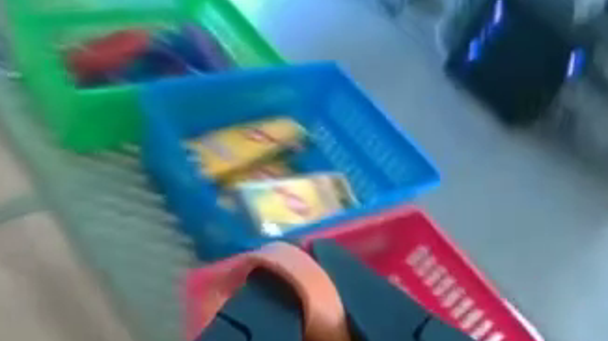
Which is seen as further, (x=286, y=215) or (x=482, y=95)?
(x=482, y=95)

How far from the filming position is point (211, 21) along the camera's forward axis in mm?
424

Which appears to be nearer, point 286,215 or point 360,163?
point 286,215

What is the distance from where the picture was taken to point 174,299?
29.7cm

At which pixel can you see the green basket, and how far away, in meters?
(124, 43), 0.369 meters

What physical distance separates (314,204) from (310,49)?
7.711ft

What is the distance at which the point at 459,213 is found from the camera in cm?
228.0

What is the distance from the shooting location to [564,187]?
2.747m

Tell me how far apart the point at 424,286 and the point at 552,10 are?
2.857 m

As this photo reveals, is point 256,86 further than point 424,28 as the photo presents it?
No

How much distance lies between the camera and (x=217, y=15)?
1.383ft

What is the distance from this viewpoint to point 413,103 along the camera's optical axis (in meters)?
2.710

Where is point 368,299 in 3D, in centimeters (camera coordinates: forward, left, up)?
(8.0, -0.8, -1.7)

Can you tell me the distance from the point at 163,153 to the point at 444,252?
0.514 ft

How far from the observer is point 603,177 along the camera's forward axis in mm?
2974

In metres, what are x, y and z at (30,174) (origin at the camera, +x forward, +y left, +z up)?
(0.325, 0.152, -0.002)

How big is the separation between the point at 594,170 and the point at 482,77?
686 millimetres

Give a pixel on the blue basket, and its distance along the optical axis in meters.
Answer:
[284, 166], 0.370 meters

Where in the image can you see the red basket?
(469, 315)

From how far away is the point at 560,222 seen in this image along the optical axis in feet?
8.326
